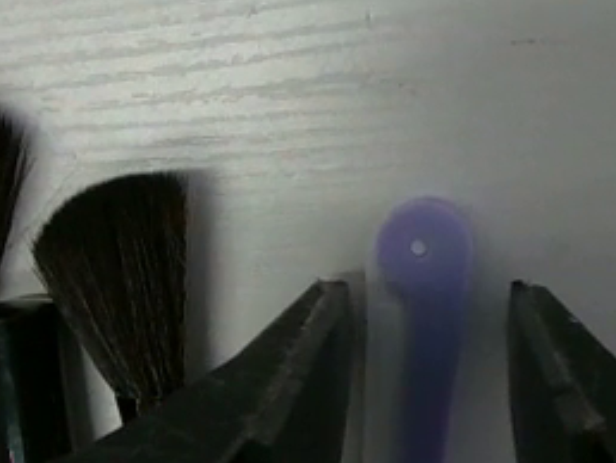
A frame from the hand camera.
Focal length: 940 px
1. For this image, determine the depth of point [387, 249].
[A] 149 mm
[B] 82 mm
[C] 273 mm
[A]
2. Quick one: how much further out is point [450, 184] than point [115, 459]?
[A] 275 mm
[B] 105 mm
[C] 169 mm
[D] 65 mm
[D]
3. what depth is the blurred purple stick @ [426, 416] at
[A] 462 mm
[B] 220 mm
[C] 152 mm
[D] 319 mm
[C]
4. The blurred purple stick @ [426, 416] to point [278, 301], how far?
[A] 63 mm
[B] 132 mm
[C] 30 mm
[D] 276 mm
[C]
5. How far would I have to move to get from point [586, 223] to point [552, 122] in a straight line? Report lengths in millimetres. No need to be exact.
17 mm
6. Estimate depth: point [509, 239].
[A] 147 mm
[B] 316 mm
[C] 464 mm
[D] 215 mm
[A]
7. How much is the distance from point [450, 184] to point [387, 249]?
[A] 14 mm
[B] 58 mm
[C] 29 mm
[D] 118 mm
[A]
